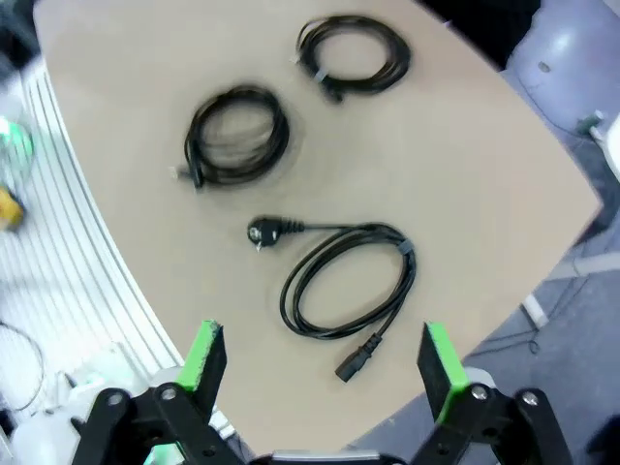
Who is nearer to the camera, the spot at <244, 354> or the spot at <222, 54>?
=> The spot at <244, 354>
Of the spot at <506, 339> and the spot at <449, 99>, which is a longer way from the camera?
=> The spot at <506, 339>
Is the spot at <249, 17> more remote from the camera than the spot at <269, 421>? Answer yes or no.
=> Yes
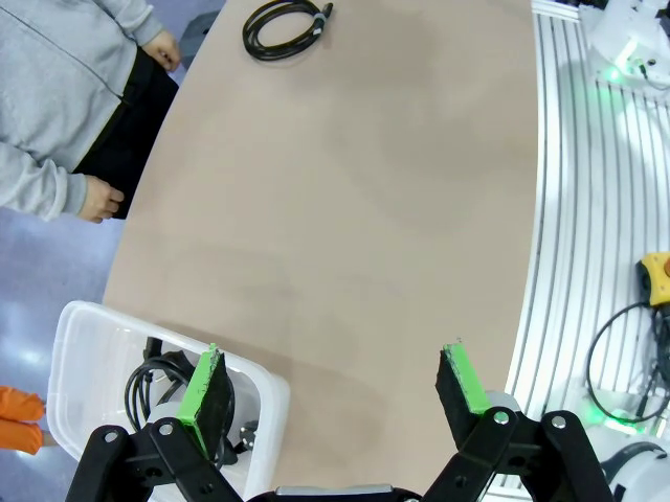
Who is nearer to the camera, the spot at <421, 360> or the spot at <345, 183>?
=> The spot at <421, 360>
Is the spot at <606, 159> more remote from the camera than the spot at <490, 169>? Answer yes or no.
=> Yes
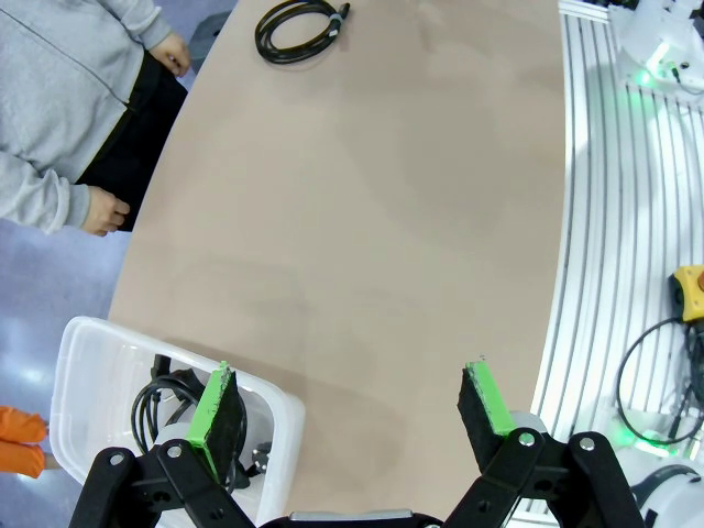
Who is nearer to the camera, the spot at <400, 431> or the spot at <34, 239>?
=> The spot at <400, 431>
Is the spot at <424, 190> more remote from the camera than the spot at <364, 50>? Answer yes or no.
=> No
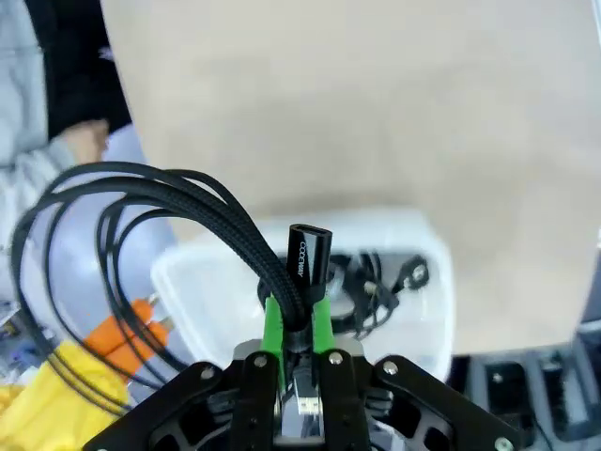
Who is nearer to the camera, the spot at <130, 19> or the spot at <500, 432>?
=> The spot at <500, 432>
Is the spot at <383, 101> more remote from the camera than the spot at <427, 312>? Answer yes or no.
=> No
